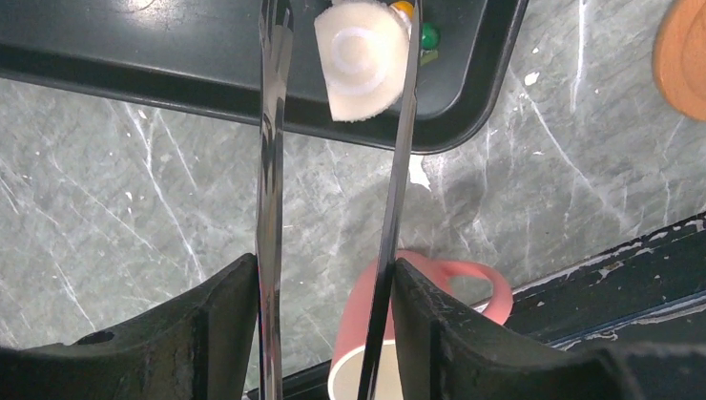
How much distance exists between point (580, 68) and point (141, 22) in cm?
25.9

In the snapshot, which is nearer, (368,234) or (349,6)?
(349,6)

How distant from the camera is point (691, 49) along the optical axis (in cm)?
22.1

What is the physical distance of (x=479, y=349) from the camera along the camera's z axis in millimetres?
67

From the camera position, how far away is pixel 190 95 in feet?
0.815

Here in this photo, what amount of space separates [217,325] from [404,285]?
0.160 feet

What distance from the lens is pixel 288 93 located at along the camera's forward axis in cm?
25.8

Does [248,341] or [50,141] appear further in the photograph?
[50,141]

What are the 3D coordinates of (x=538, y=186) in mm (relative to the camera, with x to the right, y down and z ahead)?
(120, -8, 269)

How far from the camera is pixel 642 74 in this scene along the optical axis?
23.4 cm

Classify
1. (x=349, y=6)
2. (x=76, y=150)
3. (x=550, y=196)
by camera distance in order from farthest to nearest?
(x=76, y=150)
(x=550, y=196)
(x=349, y=6)

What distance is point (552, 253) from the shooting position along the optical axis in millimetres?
290

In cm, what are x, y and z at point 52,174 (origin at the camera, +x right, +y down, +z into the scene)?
(-22.7, -1.9, 30.3)

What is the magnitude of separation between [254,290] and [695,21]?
25.4cm

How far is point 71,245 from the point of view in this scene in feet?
1.094

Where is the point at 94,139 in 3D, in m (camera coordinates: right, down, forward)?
(-0.184, -0.043, 0.287)

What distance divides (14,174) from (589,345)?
0.460 metres

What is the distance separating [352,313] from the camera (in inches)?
10.78

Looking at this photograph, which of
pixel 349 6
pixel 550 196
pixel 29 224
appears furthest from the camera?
pixel 29 224

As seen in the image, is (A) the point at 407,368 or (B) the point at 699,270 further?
(B) the point at 699,270

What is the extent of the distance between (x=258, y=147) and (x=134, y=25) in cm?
10.4

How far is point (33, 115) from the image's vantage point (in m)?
0.283
